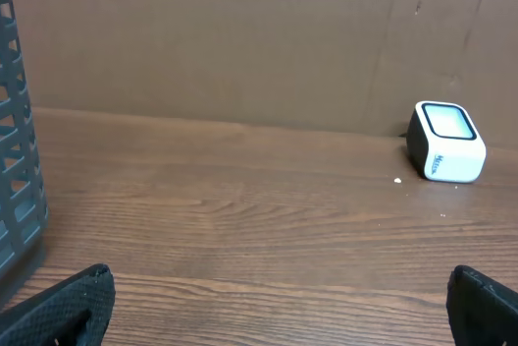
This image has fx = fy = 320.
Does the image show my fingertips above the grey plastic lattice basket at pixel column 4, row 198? no
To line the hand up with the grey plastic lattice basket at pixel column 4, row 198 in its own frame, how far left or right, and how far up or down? 7.5 inches left, 1.7 inches down
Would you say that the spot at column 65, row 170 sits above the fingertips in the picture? yes
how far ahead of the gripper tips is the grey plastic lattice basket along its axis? 4.7 inches
